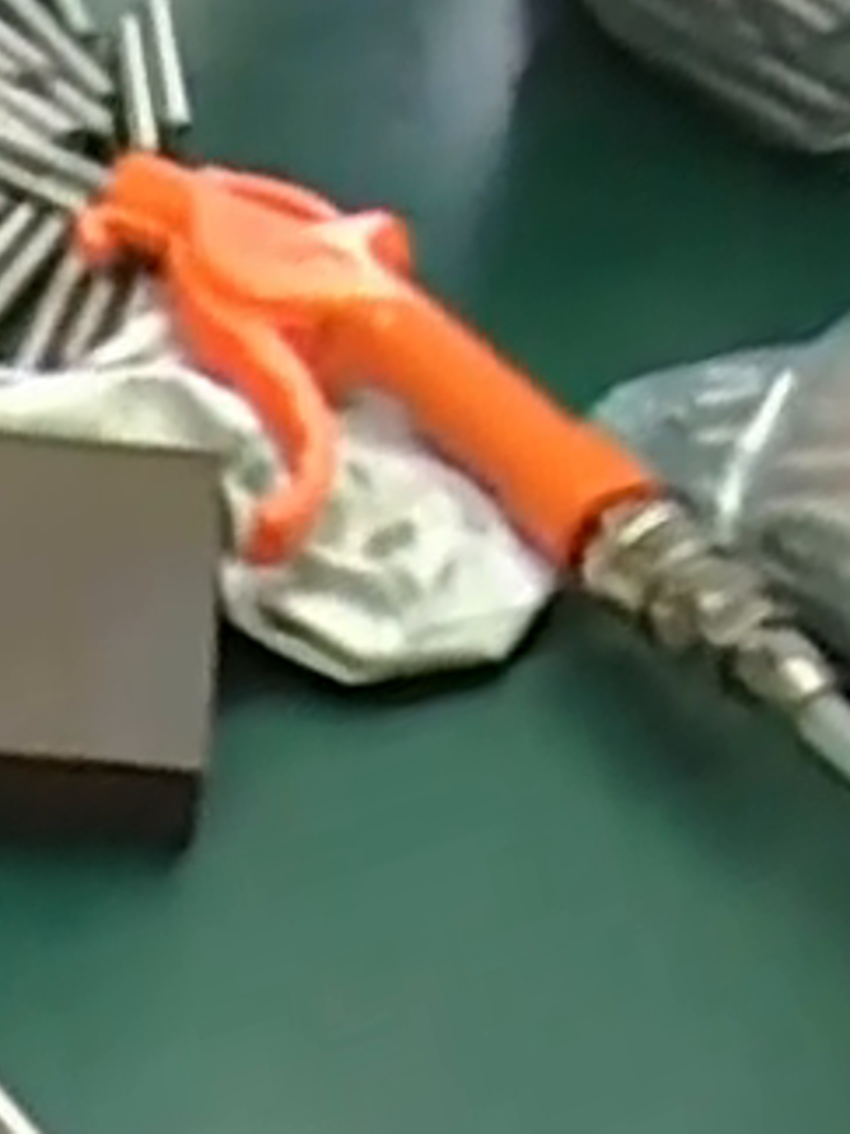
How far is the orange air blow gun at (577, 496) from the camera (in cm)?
47.0
